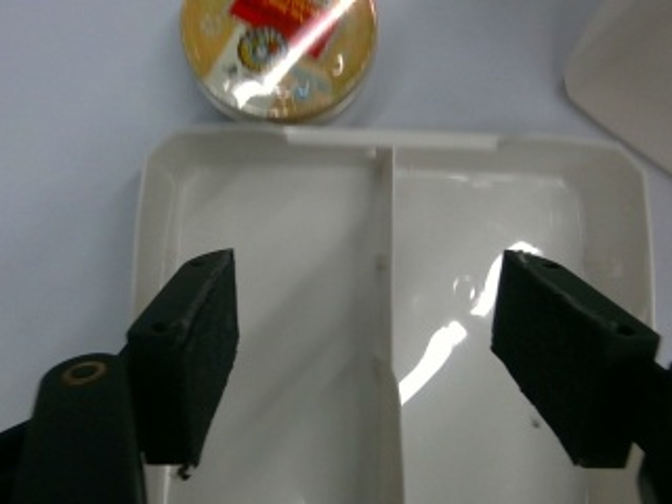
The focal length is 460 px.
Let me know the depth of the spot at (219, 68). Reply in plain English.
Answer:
The range from the camera to the spot at (219, 68) is 15.9 centimeters.
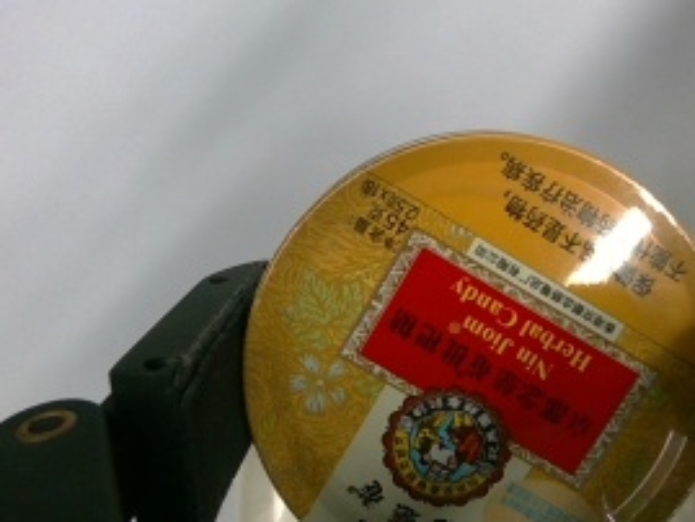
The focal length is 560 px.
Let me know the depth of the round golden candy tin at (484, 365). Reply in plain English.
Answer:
The range from the camera to the round golden candy tin at (484, 365) is 7.7 centimeters.
